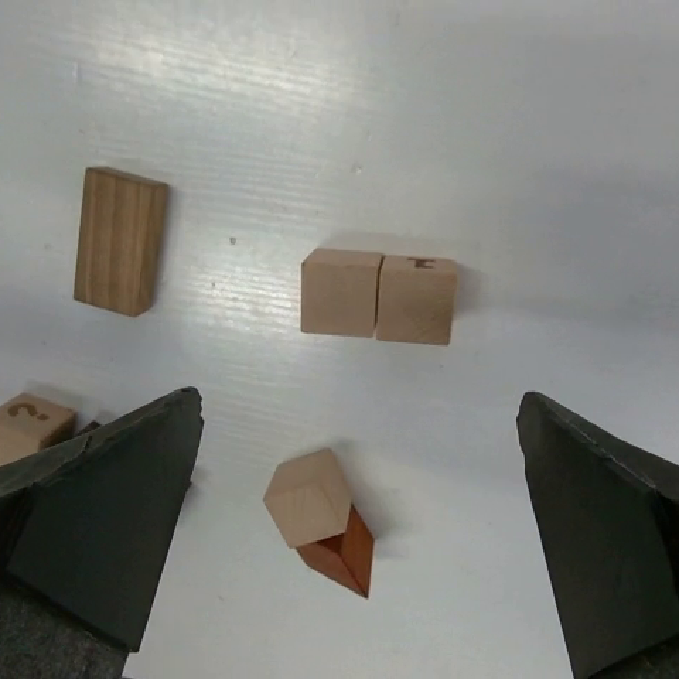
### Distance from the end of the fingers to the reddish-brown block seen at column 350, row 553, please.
135 mm

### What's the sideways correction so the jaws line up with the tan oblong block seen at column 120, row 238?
105 mm to the left

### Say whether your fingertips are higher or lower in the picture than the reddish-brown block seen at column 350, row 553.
higher

